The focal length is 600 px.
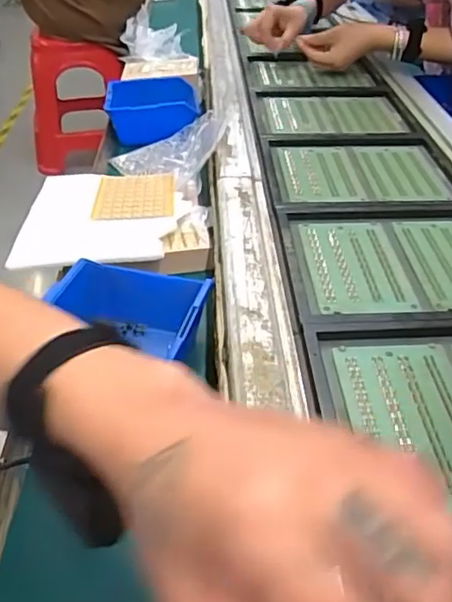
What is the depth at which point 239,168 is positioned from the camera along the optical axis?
666 millimetres

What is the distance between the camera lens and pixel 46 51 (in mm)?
1986

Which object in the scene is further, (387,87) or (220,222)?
(387,87)

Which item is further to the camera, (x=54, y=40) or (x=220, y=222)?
(x=54, y=40)

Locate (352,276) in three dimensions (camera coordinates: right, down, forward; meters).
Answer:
(0.114, -0.022, 0.528)

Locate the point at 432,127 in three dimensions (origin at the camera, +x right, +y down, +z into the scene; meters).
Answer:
(0.273, -0.229, 0.757)

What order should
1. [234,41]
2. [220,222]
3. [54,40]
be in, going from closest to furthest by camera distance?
[220,222]
[234,41]
[54,40]

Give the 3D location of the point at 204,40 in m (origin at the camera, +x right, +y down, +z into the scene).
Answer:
(-0.041, -0.501, 1.112)

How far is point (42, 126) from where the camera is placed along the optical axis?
2133mm

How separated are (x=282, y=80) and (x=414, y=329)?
1.971 ft

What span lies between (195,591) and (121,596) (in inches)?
8.09

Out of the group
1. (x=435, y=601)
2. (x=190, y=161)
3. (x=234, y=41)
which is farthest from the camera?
(x=234, y=41)

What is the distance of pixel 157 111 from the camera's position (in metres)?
0.84

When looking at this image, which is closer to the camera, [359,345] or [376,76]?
[359,345]

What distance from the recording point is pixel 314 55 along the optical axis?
0.93m

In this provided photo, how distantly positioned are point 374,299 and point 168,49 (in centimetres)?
87.5

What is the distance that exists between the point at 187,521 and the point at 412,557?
0.07 metres

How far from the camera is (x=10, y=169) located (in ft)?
7.73

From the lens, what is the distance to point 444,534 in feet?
0.61

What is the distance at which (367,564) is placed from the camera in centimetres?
17.7

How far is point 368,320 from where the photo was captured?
46.3 cm

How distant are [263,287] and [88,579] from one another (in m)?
0.24

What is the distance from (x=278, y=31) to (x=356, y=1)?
0.90m
